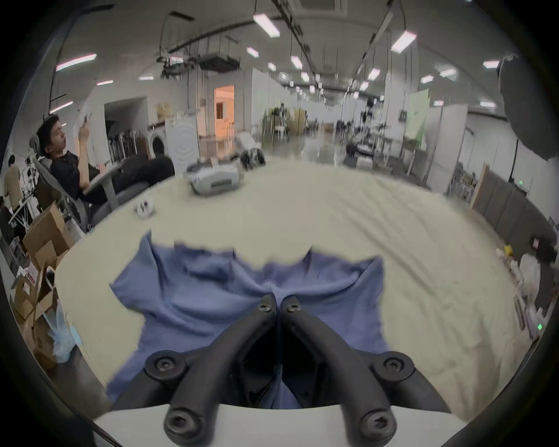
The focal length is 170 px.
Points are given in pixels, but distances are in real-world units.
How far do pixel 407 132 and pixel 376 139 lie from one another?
879mm

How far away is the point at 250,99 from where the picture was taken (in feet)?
17.163

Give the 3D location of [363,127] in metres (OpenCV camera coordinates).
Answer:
(1.947, -2.247, 3.125)

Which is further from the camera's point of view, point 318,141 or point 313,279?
point 318,141

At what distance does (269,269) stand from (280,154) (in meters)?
3.728

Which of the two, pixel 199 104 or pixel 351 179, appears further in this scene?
pixel 199 104

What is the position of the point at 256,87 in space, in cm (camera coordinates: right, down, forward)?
(-92.6, -541.3, 506.1)

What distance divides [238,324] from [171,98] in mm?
7932

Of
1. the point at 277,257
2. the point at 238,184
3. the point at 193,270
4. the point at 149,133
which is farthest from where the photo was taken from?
the point at 149,133

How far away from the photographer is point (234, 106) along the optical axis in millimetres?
5539

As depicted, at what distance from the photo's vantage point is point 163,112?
1452mm

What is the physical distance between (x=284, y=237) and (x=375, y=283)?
0.214 metres

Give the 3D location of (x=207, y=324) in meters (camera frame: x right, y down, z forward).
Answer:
(-0.097, 0.134, 0.180)

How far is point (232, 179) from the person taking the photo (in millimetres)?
521

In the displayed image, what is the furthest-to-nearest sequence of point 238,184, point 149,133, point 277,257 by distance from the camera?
point 149,133
point 238,184
point 277,257

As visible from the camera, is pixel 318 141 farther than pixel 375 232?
Yes

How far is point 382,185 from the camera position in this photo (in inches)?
28.72

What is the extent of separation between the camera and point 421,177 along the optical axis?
2.715 metres

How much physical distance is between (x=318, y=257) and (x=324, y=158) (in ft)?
11.734

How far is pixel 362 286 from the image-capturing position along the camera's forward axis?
239 mm

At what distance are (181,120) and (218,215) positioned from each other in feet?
7.140

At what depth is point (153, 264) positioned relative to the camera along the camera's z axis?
22.1 cm

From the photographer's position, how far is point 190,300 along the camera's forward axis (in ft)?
0.647
